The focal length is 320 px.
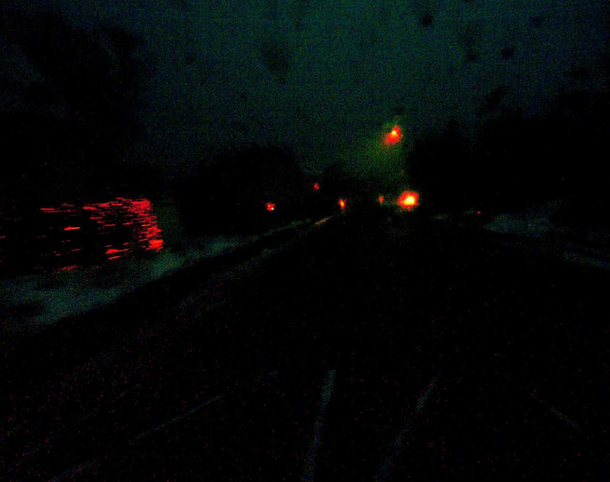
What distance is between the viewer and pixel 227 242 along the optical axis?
55.3ft

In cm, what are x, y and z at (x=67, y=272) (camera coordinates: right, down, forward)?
(-583, 72, 847)

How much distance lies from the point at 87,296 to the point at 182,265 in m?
2.81

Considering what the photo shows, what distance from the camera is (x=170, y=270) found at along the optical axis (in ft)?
28.3

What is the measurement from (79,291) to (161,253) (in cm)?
407

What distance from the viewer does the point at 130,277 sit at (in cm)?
778

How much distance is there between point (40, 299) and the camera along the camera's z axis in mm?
5975

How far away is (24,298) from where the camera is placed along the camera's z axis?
6080 mm

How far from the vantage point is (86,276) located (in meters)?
7.73

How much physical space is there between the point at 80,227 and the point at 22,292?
9.12 ft

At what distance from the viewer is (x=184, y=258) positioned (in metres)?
9.92

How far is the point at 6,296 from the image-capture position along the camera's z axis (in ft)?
20.0

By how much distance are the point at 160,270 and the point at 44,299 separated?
106 inches

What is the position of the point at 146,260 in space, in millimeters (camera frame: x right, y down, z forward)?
(-4037, 450, 8586)

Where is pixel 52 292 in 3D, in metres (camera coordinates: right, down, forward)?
(-4.48, 0.88, 6.20)

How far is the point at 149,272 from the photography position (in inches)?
327

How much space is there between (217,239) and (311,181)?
4576cm
